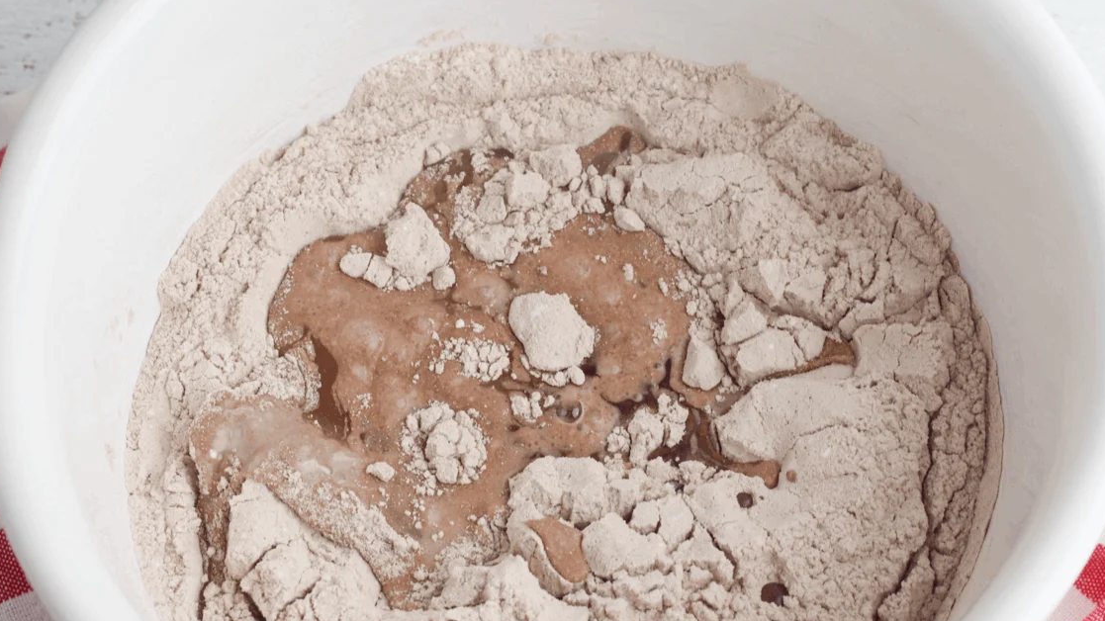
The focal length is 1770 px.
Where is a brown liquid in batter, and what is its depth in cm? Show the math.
Position in the image: (411, 341)
Endpoints: (196, 465), (844, 346)
Size in the image = √((844 − 196)² + (465 − 346)²) = 659 px
Physical size ≈ 13.7 cm
Depth = focal length × physical size ÷ size in the image = 1770 × 13.7 ÷ 659 = 36.8 cm
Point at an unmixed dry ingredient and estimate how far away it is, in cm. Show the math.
Position in the image: (561, 428)
Endpoints: (130, 477), (992, 380)
Size in the image = √((992 − 130)² + (477 − 380)²) = 867 px
Physical size ≈ 17.7 cm
Depth = focal length × physical size ÷ size in the image = 1770 × 17.7 ÷ 867 = 36.1 cm
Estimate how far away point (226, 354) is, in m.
0.37
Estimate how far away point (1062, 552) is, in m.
0.31
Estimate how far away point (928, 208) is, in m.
0.38
